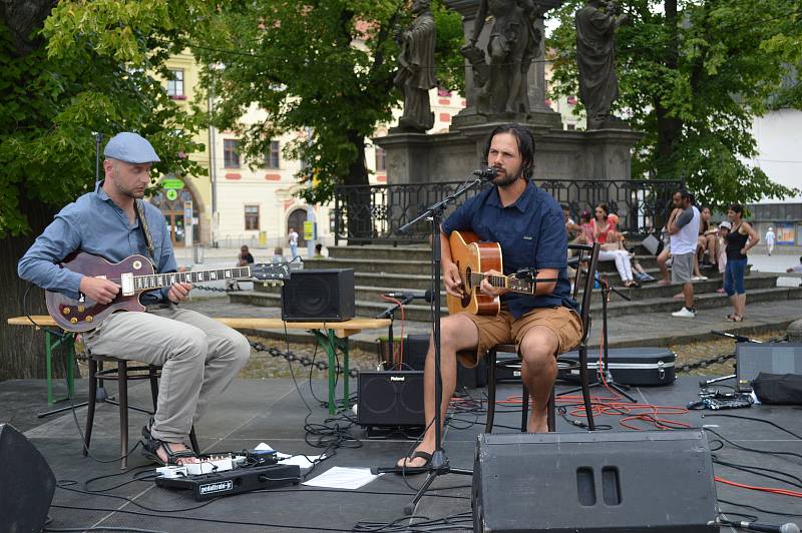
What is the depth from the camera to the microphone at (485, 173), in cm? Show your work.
Opposite edges: (476, 177), (497, 171)
Actual size across the line of sight: about 12.3 cm
Size in pixels = sqrt((497 - 476)^2 + (177 - 171)^2) = 22 px
Focal length: about 930 px
Depth = focal length * actual size / size in pixels = 930 * 12.3 / 22 = 520.0 cm
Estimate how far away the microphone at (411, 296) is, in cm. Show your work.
Opposite edges: (383, 296), (432, 296)
Actual size across the line of sight: about 36.7 cm
Size in pixels = 432 - 383 = 49 px
Depth = focal length * actual size / size in pixels = 930 * 36.7 / 49 = 696.6 cm
